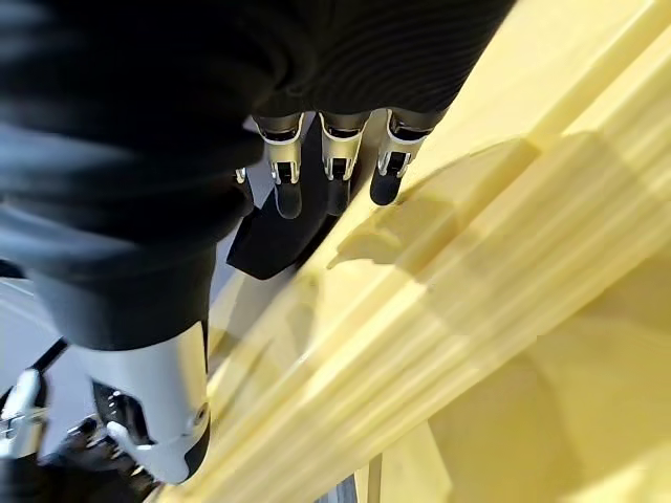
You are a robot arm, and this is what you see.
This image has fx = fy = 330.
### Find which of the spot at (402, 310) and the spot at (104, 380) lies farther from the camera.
the spot at (402, 310)

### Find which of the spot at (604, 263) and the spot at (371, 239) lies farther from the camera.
the spot at (371, 239)

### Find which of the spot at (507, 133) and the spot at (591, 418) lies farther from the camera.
the spot at (591, 418)

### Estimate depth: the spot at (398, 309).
11.7cm

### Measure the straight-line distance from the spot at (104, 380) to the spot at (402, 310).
9.0cm

